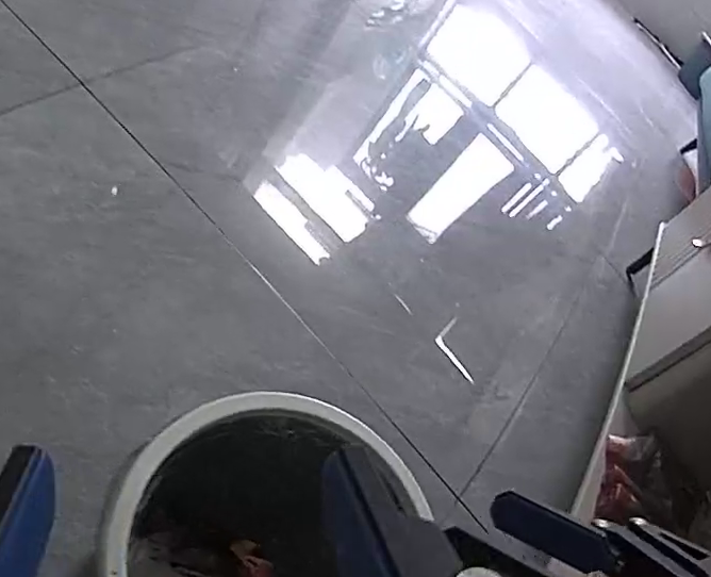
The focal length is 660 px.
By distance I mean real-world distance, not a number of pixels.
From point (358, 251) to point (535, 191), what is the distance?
24.43 inches

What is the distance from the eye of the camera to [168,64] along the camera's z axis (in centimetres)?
100.4

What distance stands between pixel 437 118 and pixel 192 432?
109.5 cm

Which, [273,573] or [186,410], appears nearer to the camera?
[273,573]

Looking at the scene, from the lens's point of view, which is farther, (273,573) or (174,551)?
(273,573)

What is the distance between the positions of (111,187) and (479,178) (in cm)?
77.5

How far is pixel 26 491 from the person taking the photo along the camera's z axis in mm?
91

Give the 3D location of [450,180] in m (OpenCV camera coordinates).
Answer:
(0.189, -0.205, 1.250)

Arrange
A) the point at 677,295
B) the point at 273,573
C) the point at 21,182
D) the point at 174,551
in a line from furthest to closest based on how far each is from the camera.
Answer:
the point at 677,295, the point at 21,182, the point at 273,573, the point at 174,551

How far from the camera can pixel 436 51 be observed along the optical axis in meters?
1.555

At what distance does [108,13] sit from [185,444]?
880 mm

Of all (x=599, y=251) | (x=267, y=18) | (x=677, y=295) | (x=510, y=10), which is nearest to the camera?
(x=677, y=295)

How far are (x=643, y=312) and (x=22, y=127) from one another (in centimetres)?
106.1

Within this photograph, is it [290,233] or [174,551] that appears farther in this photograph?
[290,233]

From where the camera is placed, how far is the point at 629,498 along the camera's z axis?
76.5 centimetres

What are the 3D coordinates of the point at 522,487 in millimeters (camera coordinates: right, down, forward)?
(262, 291, 937)

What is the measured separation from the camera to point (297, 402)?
1.525 feet

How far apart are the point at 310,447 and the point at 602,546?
28.2 centimetres

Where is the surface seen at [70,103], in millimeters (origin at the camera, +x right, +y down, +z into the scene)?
(-398, -270, 847)

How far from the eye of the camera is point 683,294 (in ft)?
3.276

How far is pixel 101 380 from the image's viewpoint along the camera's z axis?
662 millimetres

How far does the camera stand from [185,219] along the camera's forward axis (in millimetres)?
846

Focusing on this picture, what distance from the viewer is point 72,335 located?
2.202 ft
